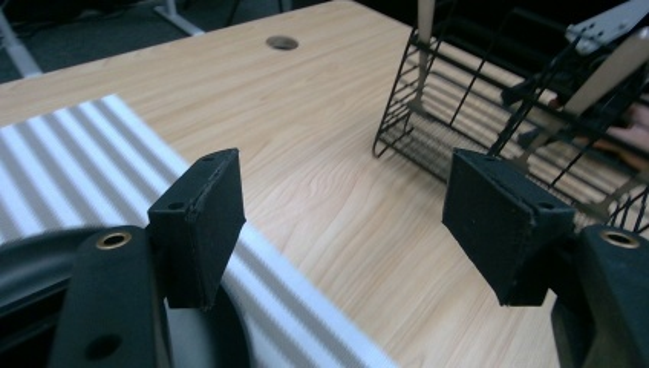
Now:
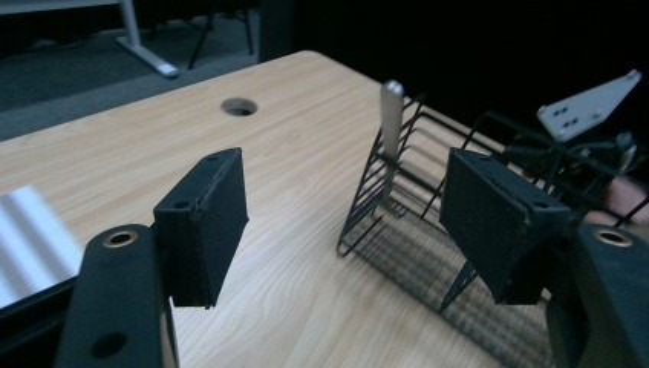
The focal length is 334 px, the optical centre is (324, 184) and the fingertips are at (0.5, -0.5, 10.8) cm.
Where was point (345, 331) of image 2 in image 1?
[380, 208]
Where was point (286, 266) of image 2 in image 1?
[329, 160]
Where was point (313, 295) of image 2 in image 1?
[351, 182]
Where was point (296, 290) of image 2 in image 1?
[337, 178]
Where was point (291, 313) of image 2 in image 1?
[334, 193]
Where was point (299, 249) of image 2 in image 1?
[340, 149]
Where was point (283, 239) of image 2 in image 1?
[326, 142]
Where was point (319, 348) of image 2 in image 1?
[357, 218]
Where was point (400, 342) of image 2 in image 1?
[428, 219]
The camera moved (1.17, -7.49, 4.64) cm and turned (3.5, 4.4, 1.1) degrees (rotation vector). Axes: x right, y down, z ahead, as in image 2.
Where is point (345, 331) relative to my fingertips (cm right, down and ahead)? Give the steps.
Same point in image 1: (380, 208)
Lens distortion: small
Without the rotation = (380, 208) rotated by (-3.5, -4.4, -1.1) degrees = (355, 227)
Parallax in y = 227 − 331 = -104 px
Pixels from centre = 227 − 184 = 43 px
Depth = (focal length × move down − pixels from centre × move ahead) / parallax = (334 × (-7.49) − 43 × 4.64) / (-104) = (-2501.66 − 199.52) / (-104) = -2701.18 / (-104) = 26.0 cm
Right of the camera ≈ 1.6 cm
Down from the camera ≈ 11.6 cm
From the fingertips = (right, down, depth) − fingertips = (1.6, 11.6, 26.0) − (0.5, -0.5, 10.8) = (1.1, 12.1, 15.2) cm
Is that point where the fingertips would close? no
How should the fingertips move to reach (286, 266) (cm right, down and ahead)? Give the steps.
Same point in image 1: (329, 160)
Lens distortion: small
Without the rotation = (329, 160) rotated by (-3.5, -4.4, -1.1) degrees = (303, 181)
Parallax in y = 181 − 266 = -85 px
Pixels from centre = 181 − 184 = -3 px
Depth = (focal length × move down − pixels from centre × move ahead) / parallax = (334 × (-7.49) − (-3) × 4.64) / (-85) = (-2501.66 − (-13.92)) / (-85) = -2487.74 / (-85) = 29.3 cm
Right of the camera = (x − centre x) × depth / focal length = (286 − 324) × 29.3 / 334 = -3.3 cm
Down from the camera = (y − centre y) × depth / focal length = (266 − 184) × 29.3 / 334 = 7.2 cm
From the fingertips = (right, down, depth) − fingertips = (-3.3, 7.2, 29.3) − (0.5, -0.5, 10.8) = (-3.8, 7.7, 18.5) cm
Is that point where the fingertips would close? no
